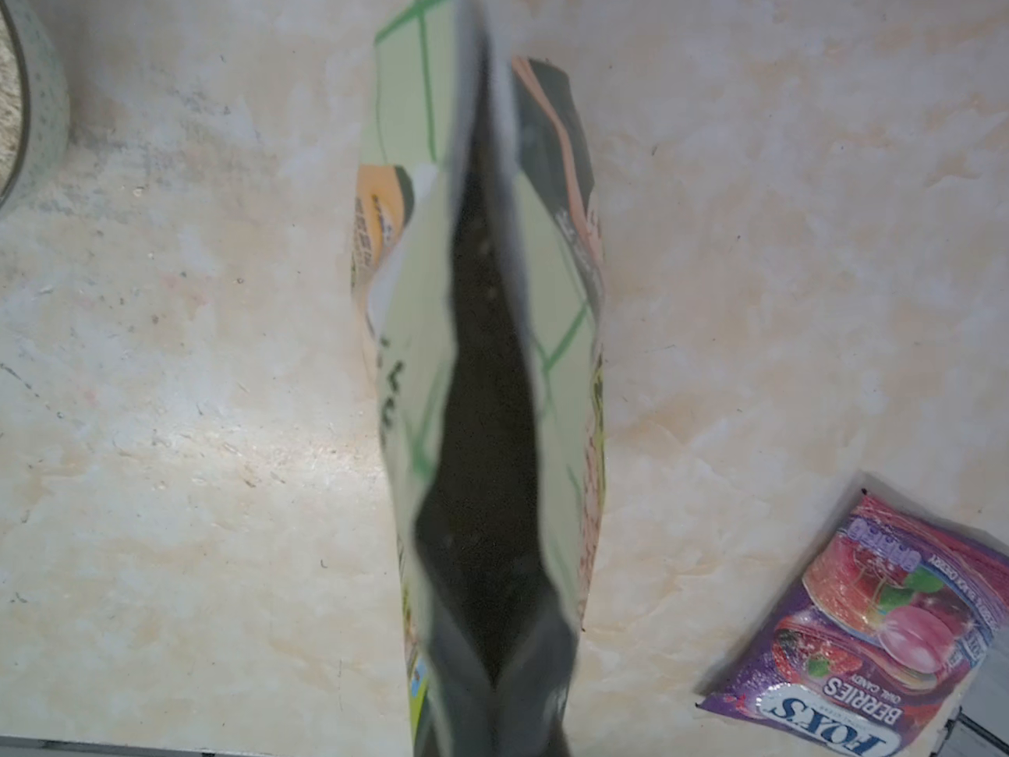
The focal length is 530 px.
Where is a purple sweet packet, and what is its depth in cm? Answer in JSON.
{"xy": [874, 617], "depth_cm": 28.9}
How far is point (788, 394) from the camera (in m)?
0.274
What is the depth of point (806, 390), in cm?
27.4
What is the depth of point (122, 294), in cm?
25.0
